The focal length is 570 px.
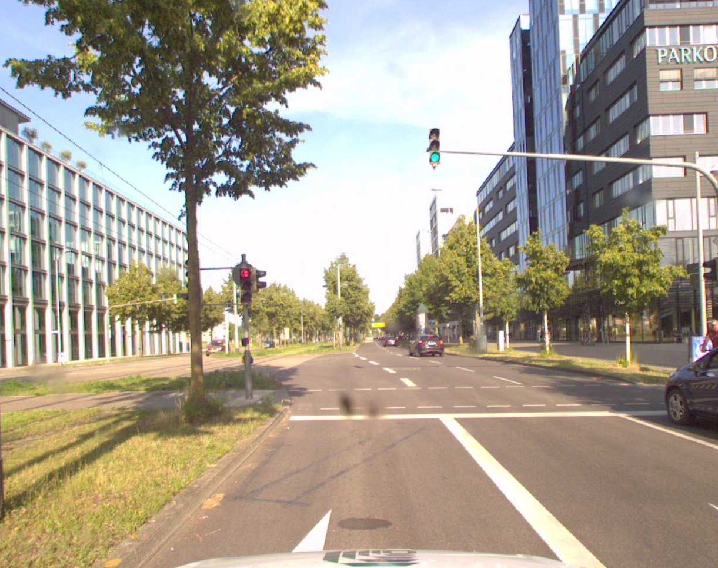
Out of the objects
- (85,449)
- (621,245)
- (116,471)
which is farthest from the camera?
(621,245)

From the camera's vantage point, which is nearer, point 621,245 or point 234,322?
point 621,245

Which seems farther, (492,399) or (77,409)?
(492,399)

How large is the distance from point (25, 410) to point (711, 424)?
13510mm

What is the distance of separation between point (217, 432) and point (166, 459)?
74.2 inches

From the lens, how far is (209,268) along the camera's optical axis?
13884 millimetres

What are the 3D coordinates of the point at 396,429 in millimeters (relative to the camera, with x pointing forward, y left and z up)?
(8908, -584, -2297)

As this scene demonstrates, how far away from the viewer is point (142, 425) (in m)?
9.24

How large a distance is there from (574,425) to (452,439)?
7.68ft

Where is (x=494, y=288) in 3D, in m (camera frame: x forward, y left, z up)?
(36.80, -8.74, -0.38)

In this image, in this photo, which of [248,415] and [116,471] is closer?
[116,471]

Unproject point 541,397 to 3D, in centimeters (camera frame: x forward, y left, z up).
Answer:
(1288, -418, -258)

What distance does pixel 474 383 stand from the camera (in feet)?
54.4

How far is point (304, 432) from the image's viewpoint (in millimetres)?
8818

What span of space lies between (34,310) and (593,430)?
248ft

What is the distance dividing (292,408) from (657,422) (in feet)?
22.7

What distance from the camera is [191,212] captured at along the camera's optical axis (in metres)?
10.1

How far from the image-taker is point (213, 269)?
13880mm

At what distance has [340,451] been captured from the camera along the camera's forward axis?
7.39 meters

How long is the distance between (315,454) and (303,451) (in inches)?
13.2

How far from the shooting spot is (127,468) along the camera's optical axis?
238 inches

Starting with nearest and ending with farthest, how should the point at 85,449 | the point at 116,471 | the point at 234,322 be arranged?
the point at 116,471
the point at 85,449
the point at 234,322

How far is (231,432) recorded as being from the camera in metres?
7.71
